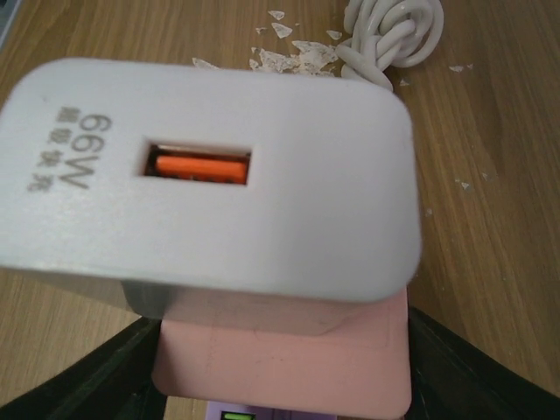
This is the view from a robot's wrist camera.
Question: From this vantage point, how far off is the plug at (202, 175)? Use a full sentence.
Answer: The range from the camera to the plug at (202, 175) is 4.1cm.

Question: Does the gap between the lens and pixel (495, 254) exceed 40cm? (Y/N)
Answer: N

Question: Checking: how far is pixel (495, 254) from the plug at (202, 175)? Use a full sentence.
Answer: In the real scene, pixel (495, 254) and the plug at (202, 175) are separated by 18.7cm, point to point.

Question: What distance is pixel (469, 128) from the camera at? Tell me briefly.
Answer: Looking through the camera, pixel (469, 128) is about 21.2cm away.

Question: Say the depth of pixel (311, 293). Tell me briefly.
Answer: Pixel (311, 293) appears at a camera distance of 3.5cm.

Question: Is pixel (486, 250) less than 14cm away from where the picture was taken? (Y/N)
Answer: N

